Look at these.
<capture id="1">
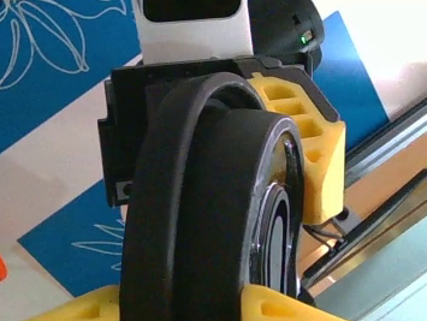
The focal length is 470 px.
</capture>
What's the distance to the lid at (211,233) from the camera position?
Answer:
90 mm
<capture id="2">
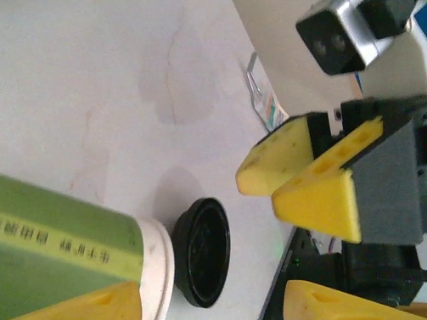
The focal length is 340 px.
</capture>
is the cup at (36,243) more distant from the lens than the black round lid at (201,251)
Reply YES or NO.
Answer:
NO
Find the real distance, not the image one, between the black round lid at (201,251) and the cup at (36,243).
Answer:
180 mm
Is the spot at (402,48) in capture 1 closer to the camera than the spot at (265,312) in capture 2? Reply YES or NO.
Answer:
NO
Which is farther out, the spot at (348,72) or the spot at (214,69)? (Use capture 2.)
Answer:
the spot at (214,69)
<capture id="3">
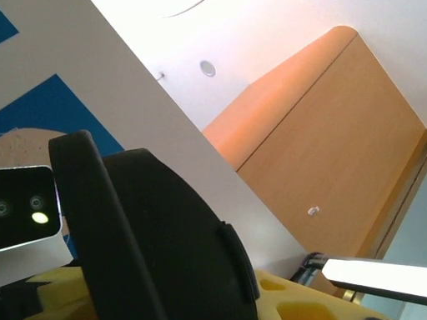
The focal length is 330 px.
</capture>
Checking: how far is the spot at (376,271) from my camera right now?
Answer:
699 mm
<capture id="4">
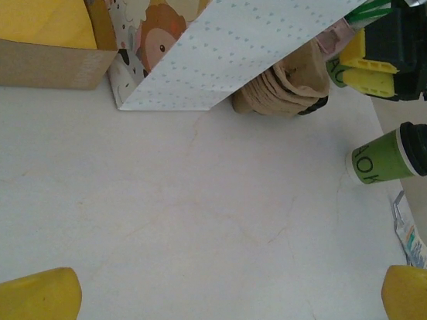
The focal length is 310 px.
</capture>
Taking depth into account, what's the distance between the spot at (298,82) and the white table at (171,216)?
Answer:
232 mm
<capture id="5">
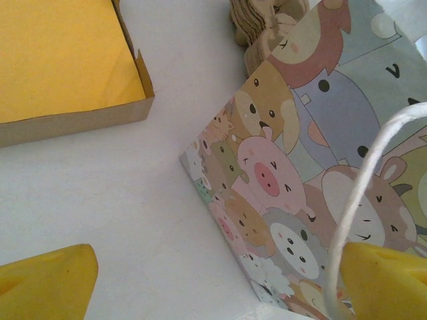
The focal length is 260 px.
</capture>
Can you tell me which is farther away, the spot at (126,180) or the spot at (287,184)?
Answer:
the spot at (126,180)
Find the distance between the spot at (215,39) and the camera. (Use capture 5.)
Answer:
404 mm
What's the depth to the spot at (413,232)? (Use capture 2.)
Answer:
154 mm
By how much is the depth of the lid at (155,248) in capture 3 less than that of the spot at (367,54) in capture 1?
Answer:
731 mm
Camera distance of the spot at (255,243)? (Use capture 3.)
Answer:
870 mm
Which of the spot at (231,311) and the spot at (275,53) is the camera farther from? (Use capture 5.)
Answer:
the spot at (231,311)
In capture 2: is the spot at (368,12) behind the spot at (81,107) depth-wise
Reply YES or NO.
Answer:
NO
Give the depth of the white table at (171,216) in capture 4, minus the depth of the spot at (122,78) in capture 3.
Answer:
-500 mm
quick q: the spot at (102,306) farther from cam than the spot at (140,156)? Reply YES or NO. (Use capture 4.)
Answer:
NO
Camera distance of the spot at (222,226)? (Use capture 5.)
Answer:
307 mm
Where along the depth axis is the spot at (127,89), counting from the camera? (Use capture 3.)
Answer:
782 mm
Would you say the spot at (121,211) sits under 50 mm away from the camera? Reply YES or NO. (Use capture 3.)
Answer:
NO
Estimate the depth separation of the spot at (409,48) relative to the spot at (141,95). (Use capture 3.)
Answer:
600 mm
